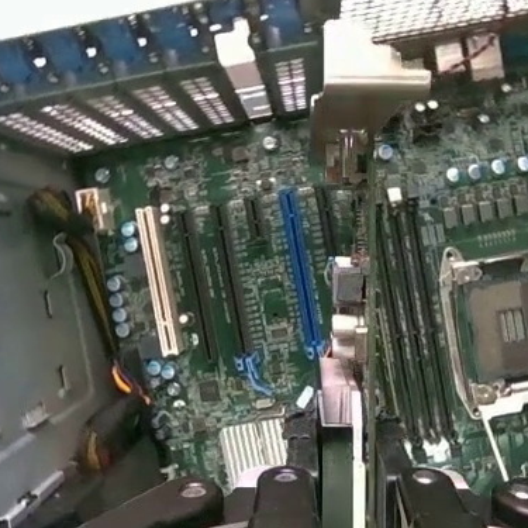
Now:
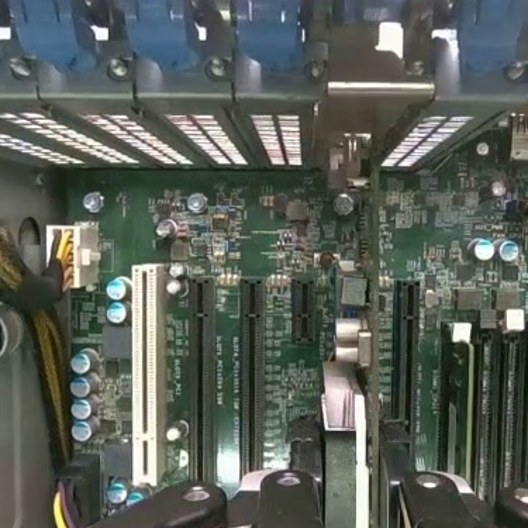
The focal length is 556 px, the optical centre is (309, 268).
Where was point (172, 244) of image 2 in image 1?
[160, 192]
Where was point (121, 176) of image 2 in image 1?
[118, 154]
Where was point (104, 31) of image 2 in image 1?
[93, 50]
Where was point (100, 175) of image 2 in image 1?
[103, 156]
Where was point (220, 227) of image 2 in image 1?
[190, 176]
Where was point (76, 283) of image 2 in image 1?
[101, 226]
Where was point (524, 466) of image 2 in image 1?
[429, 300]
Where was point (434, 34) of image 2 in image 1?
[261, 18]
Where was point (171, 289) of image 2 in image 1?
[164, 221]
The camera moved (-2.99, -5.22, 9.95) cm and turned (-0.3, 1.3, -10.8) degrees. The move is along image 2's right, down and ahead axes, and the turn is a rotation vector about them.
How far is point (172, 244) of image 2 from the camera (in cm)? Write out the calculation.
In image 1: (160, 192)
Lens distortion: small
With the camera's turn undone = (160, 192) rotated by (0.3, -1.3, 10.8) degrees = (164, 161)
Shift in y = 161 − 244 = -83 px
Pixels from centre = 161 − 268 = -107 px
Depth = (focal length × move down − pixels from centre × move ahead) ÷ shift = (556 × (-5.22) − (-107) × 9.95) ÷ (-83) = (-2902.32 − (-1064.65)) ÷ (-83) = -1837.67 ÷ (-83) = 22.1 cm
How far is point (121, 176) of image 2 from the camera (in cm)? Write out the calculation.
In image 1: (118, 154)
Lens distortion: small
With the camera's turn undone = (118, 154) rotated by (0.3, -1.3, 10.8) degrees = (129, 115)
Shift in y = 115 − 176 = -61 px
Pixels from centre = 115 − 268 = -153 px
Depth = (focal length × move down − pixels from centre × move ahead) ÷ shift = (556 × (-5.22) − (-153) × 9.95) ÷ (-61) = (-2902.32 − (-1522.35)) ÷ (-61) = -1379.97 ÷ (-61) = 22.6 cm
